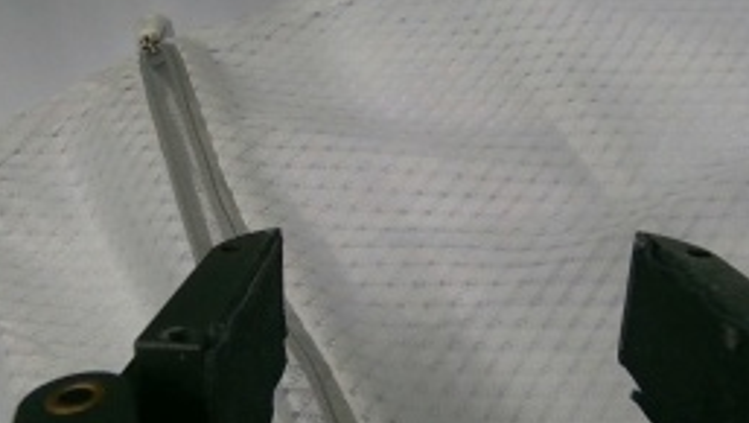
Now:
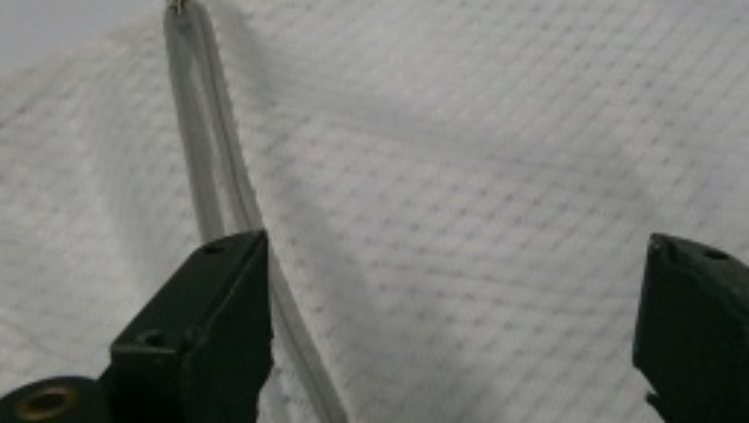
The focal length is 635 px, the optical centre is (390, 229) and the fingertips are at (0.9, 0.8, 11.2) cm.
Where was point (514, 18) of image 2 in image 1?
[448, 27]
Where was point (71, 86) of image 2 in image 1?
[59, 125]
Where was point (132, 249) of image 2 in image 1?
[126, 259]
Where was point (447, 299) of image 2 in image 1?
[412, 267]
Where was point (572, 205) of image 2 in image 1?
[515, 177]
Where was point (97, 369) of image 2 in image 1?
[116, 365]
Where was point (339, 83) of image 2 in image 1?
[300, 97]
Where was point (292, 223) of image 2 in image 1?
[268, 215]
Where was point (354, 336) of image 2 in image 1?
[330, 304]
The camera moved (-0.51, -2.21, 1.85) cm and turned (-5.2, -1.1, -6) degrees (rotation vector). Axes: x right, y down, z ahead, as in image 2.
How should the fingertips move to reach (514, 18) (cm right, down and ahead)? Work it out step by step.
Same point in image 1: (448, 27)
Lens distortion: small
Without the rotation = (448, 27) rotated by (5.2, 1.1, 6) degrees = (487, -31)
Parallax in y = -31 − 18 = -49 px
Pixels from centre = -31 − 229 = -260 px
Depth = (focal length × move down − pixels from centre × move ahead) ÷ parallax = (635 × (-2.21) − (-260) × 1.85) ÷ (-49) = (-1403.35 − (-481)) ÷ (-49) = -922.35 ÷ (-49) = 18.8 cm
Right of the camera = (x − centre x) × depth ÷ focal length = (514 − 390) × 18.8 ÷ 635 = 3.7 cm
Down from the camera = (y − centre y) × depth ÷ focal length = (18 − 229) × 18.8 ÷ 635 = -6.2 cm
From the fingertips = (right, down, depth) − fingertips = (3.7, -6.2, 18.8) − (0.9, 0.8, 11.2) = (2.8, -7.0, 7.6) cm
Between the fingers? no
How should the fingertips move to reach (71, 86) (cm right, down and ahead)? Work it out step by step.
Same point in image 1: (59, 125)
Lens distortion: small
Without the rotation = (59, 125) rotated by (5.2, 1.1, 6) degrees = (83, 32)
Parallax in y = 32 − 86 = -54 px
Pixels from centre = 32 − 229 = -197 px
Depth = (focal length × move down − pixels from centre × move ahead) ÷ parallax = (635 × (-2.21) − (-197) × 1.85) ÷ (-54) = (-1403.35 − (-364.45)) ÷ (-54) = -1038.9 ÷ (-54) = 19.2 cm
Right of the camera = (x − centre x) × depth ÷ focal length = (71 − 390) × 19.2 ÷ 635 = -9.6 cm
Down from the camera = (y − centre y) × depth ÷ focal length = (86 − 229) × 19.2 ÷ 635 = -4.3 cm
From the fingertips = (right, down, depth) − fingertips = (-9.6, -4.3, 19.2) − (0.9, 0.8, 11.2) = (-10.5, -5.1, 8.0) cm
Between the fingers? no
